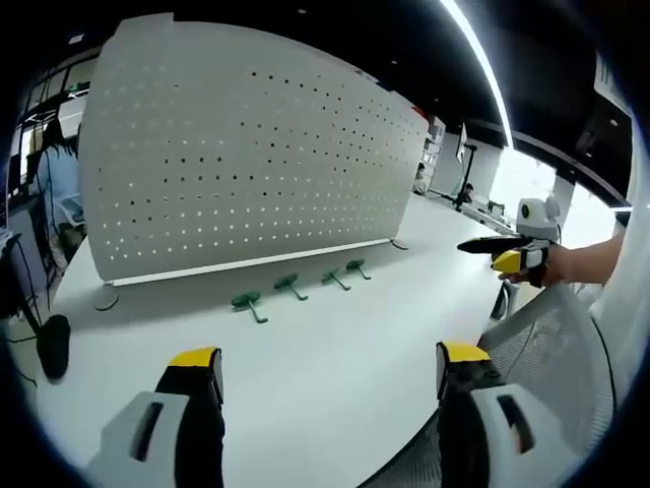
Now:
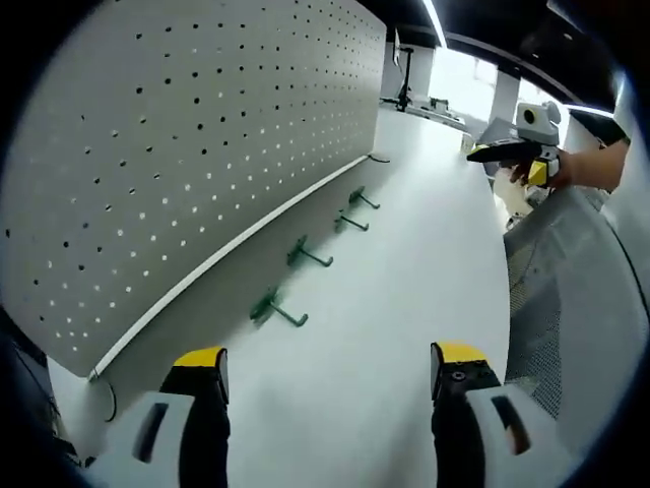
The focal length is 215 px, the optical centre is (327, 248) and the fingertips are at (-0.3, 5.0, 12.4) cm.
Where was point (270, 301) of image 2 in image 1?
[250, 301]
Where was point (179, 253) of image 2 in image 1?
[195, 250]
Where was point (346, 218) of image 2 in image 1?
[336, 277]
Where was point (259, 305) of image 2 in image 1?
[241, 298]
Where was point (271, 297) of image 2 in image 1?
[252, 299]
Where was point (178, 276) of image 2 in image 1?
[193, 263]
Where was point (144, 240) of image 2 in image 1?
[177, 230]
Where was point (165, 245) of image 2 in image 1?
[188, 240]
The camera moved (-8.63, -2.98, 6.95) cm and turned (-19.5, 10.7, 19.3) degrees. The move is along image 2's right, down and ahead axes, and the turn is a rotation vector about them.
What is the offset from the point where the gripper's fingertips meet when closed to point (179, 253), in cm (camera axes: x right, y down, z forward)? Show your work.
Same point in image 1: (195, 250)
Lens distortion: too large to triangulate
Estimated depth ≈ 18.4 cm
Right of the camera ≈ -15.4 cm
Down from the camera ≈ 0.5 cm
Offset = (right, down, depth) − fingertips = (-15.4, 0.5, 18.4) − (-0.3, 5.0, 12.4) = (-15.1, -4.5, 6.0) cm
Between the fingers? no
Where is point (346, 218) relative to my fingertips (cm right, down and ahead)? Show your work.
Same point in image 1: (336, 277)
Lens distortion: small
Without the rotation = (336, 277) rotated by (19.5, -10.7, -19.3) degrees = (293, 206)
Disparity in x = 293 − 346 = -53 px
Pixels from centre = 293 − 327 = -34 px
Depth = (focal length × move right − pixels from centre × move ahead) ÷ disparity = (215 × (-8.63) − (-34) × 6.95) ÷ (-53) = (-1855.45 − (-236.3)) ÷ (-53) = -1619.15 ÷ (-53) = 30.6 cm
Right of the camera = (x − centre x) × depth ÷ focal length = (346 − 327) × 30.6 ÷ 215 = 2.7 cm
Down from the camera = (y − centre y) × depth ÷ focal length = (218 − 248) × 30.6 ÷ 215 = -4.3 cm
Offset = (right, down, depth) − fingertips = (2.7, -4.3, 30.6) − (-0.3, 5.0, 12.4) = (3.0, -9.3, 18.2) cm
Between the fingers? no
